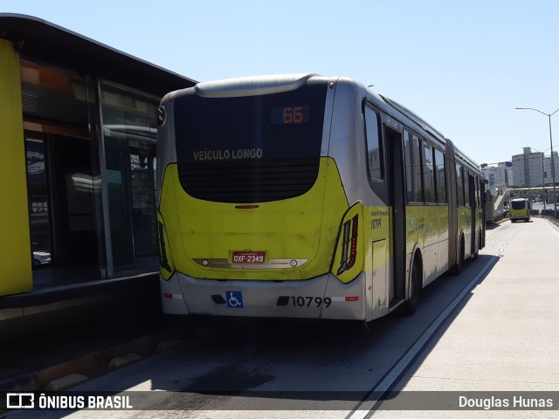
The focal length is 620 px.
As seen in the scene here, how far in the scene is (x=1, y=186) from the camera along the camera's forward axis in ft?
22.5

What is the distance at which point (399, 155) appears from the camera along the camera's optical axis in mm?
9234

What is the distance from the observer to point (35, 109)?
416 inches

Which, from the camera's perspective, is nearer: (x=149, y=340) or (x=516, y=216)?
(x=149, y=340)

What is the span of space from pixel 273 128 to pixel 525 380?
12.7ft

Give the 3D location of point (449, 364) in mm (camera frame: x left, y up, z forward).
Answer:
(-1910, -1743, 7000)

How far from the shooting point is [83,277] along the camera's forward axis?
9.53m

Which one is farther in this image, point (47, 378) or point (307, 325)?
point (307, 325)

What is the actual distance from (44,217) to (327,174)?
7099 millimetres

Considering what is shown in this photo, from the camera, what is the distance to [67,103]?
34.5 feet

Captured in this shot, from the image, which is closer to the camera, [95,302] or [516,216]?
[95,302]

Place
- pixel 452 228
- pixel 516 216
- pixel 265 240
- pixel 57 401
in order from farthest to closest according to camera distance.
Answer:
pixel 516 216, pixel 452 228, pixel 265 240, pixel 57 401

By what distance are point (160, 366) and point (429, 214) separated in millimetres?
6034

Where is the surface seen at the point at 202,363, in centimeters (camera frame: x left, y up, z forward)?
(92, -184, 742)

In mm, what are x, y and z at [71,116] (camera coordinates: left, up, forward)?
(3813, 1703, 11398)

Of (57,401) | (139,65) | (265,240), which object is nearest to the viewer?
(57,401)

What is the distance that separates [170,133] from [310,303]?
2.77 metres

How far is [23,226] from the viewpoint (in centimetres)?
711

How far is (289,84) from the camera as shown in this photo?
7395mm

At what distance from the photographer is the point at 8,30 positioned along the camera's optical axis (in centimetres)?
695

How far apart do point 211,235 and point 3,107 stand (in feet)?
8.98

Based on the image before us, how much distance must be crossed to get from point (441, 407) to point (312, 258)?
2264mm

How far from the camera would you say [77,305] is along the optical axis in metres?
7.89
